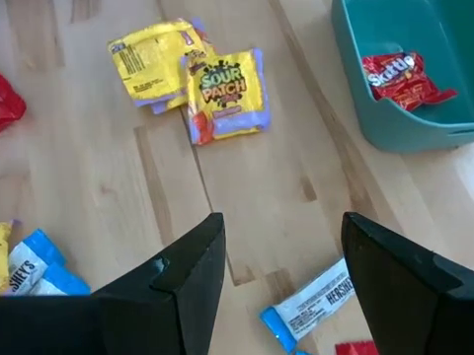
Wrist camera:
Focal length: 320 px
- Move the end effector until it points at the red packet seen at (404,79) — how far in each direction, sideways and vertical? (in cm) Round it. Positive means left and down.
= (-12, -3)
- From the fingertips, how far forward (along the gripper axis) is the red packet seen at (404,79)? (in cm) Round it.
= 21
